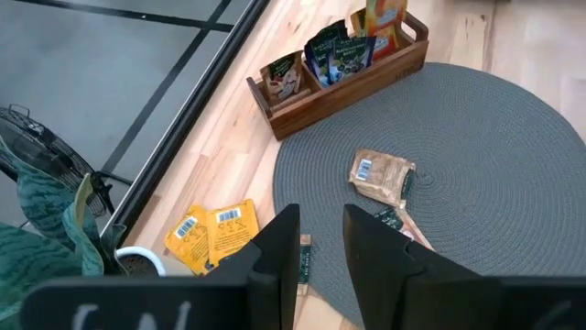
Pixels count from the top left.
<question>fingertips—the dark packet near column 351, row 53 distance?</question>
<answer>roughly 31.6 cm</answer>
<question>From the fingertips, how far forward (along the gripper axis) is the tan packet near column 381, row 172?</question>
<answer>roughly 24.3 cm</answer>
<question>To aim at the white pot near column 169, row 267, must I shift up or down in what my camera sees?</question>
<answer>down</answer>
<question>What planar move lines the claw up with the plant pot near column 143, row 262, no forward motion?</question>
<answer>left 16.5 cm, down 13.7 cm</answer>
<question>from the fingertips, is the wooden tray near column 318, row 102 under 13 cm away
Yes or no?</question>
<answer>no</answer>
